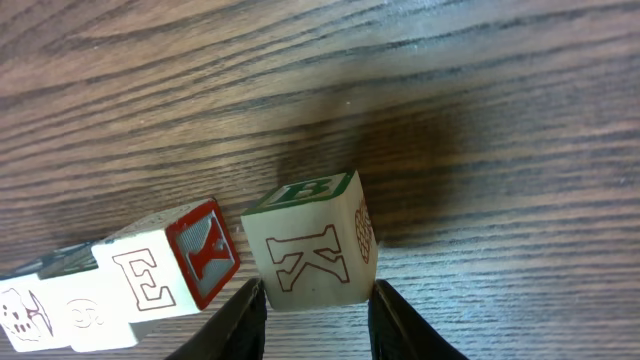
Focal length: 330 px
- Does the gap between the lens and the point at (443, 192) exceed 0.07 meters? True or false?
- true
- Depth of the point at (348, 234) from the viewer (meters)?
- approx. 0.082 meters
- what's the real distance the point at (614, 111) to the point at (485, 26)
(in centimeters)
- approx. 4.2 centimeters
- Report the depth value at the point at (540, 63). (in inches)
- approx. 3.5 inches
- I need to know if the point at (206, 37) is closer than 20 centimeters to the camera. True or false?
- true
